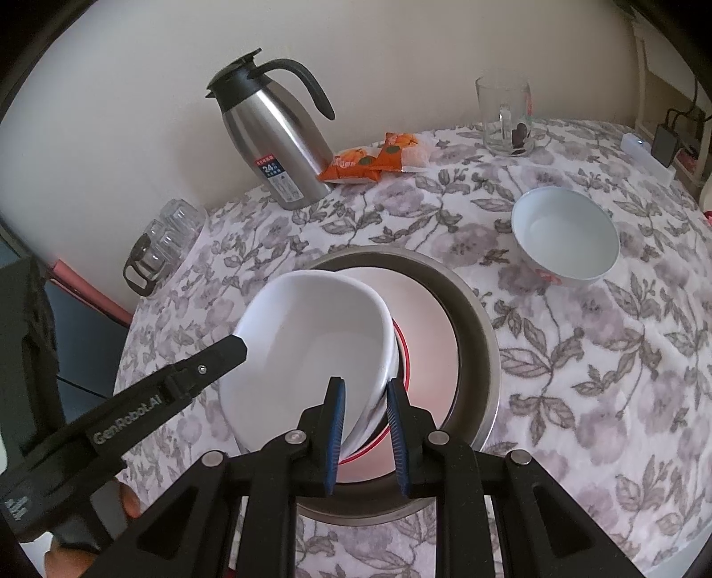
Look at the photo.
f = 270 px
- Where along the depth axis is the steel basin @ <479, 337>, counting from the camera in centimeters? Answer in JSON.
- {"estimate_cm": 17.8}
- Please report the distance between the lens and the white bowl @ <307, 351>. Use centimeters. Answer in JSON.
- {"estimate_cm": 17.3}
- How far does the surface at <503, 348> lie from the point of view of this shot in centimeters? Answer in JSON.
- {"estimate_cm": 22.0}
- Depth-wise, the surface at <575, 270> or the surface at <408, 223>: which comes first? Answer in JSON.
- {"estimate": "surface at <575, 270>"}
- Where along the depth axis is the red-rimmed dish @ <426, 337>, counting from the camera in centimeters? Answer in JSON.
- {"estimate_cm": 19.4}
